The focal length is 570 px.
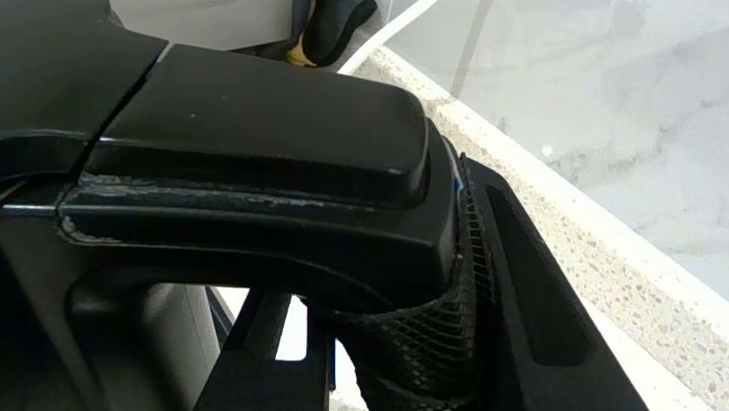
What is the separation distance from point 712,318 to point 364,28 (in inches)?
11.68

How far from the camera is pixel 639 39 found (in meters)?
0.29

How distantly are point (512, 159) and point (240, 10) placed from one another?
0.22 metres

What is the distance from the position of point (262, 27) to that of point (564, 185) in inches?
9.84

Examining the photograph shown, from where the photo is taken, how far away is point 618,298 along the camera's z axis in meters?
0.32

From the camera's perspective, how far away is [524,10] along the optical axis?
0.33m

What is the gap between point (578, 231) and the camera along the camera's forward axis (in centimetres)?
32.4

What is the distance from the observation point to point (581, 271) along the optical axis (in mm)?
328

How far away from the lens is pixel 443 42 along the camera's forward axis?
0.38 m

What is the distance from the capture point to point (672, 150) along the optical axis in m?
0.29

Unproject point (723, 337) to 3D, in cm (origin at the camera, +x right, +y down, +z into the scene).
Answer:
(17.6, 6.5, 27.9)

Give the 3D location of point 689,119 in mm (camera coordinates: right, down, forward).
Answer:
(160, -42, 281)

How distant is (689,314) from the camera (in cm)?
29.0

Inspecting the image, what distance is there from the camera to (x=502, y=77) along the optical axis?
35.6cm

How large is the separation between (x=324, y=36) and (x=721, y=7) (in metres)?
0.26

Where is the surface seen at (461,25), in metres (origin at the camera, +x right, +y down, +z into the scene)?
(0.062, -0.117, 0.369)
